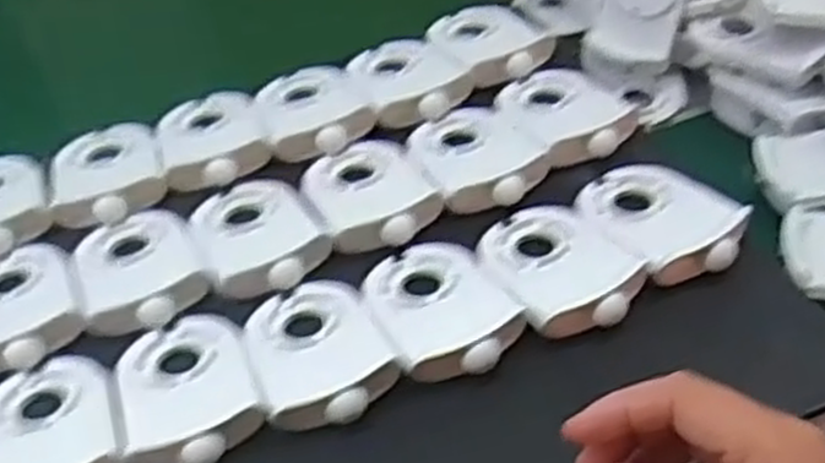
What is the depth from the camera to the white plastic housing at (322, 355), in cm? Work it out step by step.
Edge pixels: (301, 284), (344, 424)
True size parallel to the image plane ~ 6.5 cm
Size in pixels = sqrt((344 - 301)**2 + (424 - 284)**2) = 146 px
Focal length ~ 980 px
Distance = focal length * true size / size in pixels = 980 * 6.5 / 146 = 43.6 cm
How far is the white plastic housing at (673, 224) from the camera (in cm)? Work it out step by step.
Edge pixels: (583, 187), (734, 261)
True size parallel to the image plane ~ 8.2 cm
Size in pixels = sqrt((734 - 583)**2 + (261 - 187)**2) = 168 px
Distance = focal length * true size / size in pixels = 980 * 8.2 / 168 = 47.8 cm
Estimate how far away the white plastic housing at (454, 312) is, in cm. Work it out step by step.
Edge pixels: (410, 247), (481, 374)
True size parallel to the image plane ~ 6.7 cm
Size in pixels = sqrt((481 - 410)**2 + (374 - 247)**2) = 145 px
Distance = focal length * true size / size in pixels = 980 * 6.7 / 145 = 45.3 cm
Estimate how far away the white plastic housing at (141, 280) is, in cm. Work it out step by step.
Edge pixels: (80, 295), (199, 255)
True size parallel to the image plane ~ 6.2 cm
Size in pixels = sqrt((199 - 80)**2 + (295 - 255)**2) = 126 px
Distance = focal length * true size / size in pixels = 980 * 6.2 / 126 = 48.2 cm
